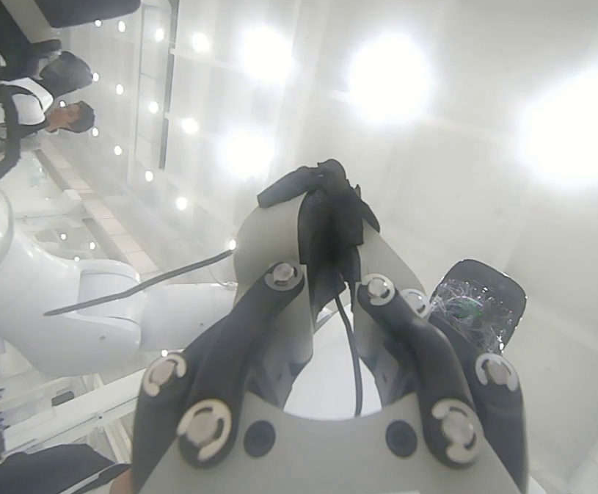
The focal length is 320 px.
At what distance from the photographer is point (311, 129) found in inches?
188.53

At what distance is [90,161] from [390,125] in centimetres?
644.9

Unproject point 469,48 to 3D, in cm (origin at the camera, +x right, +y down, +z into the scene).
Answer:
(207.6, -241.8, 346.6)

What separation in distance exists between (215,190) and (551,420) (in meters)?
6.07

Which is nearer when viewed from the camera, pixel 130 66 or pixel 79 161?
pixel 130 66

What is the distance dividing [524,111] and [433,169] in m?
1.24

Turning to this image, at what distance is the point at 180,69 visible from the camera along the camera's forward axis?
568.6 cm

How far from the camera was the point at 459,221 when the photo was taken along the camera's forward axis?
419.8 cm

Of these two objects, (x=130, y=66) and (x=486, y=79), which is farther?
(x=130, y=66)

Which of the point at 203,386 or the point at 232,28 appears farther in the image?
the point at 232,28

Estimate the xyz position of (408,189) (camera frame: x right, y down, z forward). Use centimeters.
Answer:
(156.5, -83.2, 437.7)

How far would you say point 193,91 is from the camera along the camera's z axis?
18.590ft

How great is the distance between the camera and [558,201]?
12.013 feet

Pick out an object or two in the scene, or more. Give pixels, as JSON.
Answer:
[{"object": "zip tie", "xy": [350, 349]}]

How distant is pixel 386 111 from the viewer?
4.14 meters

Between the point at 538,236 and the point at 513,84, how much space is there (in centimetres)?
193.9

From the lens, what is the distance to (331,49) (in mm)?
4293

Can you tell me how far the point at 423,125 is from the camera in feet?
13.03
